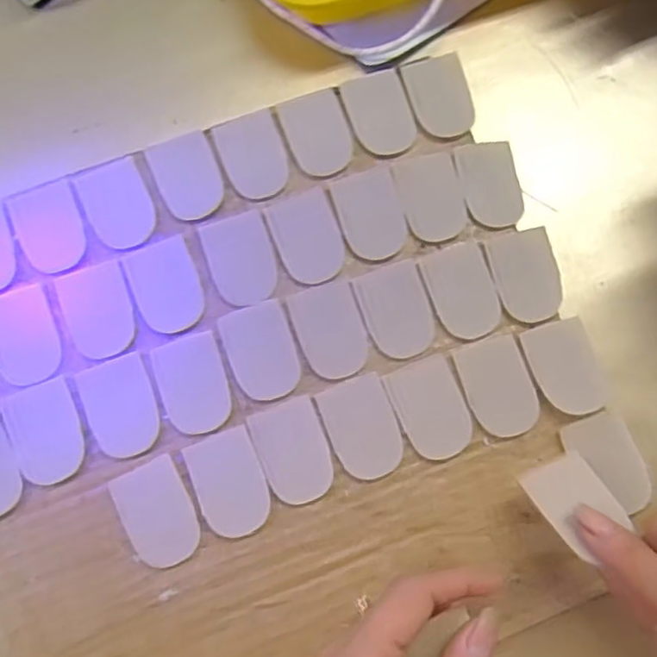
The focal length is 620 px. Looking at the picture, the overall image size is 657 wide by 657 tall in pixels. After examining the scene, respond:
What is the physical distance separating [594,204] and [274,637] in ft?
0.885

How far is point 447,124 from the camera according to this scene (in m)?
0.334

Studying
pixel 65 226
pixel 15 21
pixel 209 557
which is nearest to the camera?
pixel 209 557

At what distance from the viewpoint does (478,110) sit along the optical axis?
1.105ft

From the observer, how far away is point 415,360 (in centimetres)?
30.5

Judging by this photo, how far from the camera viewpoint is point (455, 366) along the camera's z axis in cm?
30.5

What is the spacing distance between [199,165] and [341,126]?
0.257 feet

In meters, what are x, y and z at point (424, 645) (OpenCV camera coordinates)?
(0.038, 0.125, 0.245)

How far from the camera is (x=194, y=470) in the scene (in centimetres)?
29.2

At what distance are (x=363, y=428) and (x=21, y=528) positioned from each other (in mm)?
166

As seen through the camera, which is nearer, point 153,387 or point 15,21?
point 153,387

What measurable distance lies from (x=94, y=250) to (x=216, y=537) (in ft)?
0.507

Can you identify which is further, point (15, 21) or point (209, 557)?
point (15, 21)

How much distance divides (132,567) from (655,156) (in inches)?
13.51

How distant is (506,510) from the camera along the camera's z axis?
0.294 meters

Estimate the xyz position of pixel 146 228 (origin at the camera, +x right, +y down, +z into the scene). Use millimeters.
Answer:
(-93, -51, 317)

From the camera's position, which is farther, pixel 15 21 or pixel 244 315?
pixel 15 21

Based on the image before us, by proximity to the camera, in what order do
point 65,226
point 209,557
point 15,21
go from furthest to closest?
1. point 15,21
2. point 65,226
3. point 209,557

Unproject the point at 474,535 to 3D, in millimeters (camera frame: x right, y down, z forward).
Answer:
(69, 97, 291)

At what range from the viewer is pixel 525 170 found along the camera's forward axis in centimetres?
33.4

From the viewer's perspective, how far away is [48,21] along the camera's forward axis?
0.355 meters

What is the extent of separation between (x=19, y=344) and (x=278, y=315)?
0.127 meters

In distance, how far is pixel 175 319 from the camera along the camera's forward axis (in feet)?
1.011
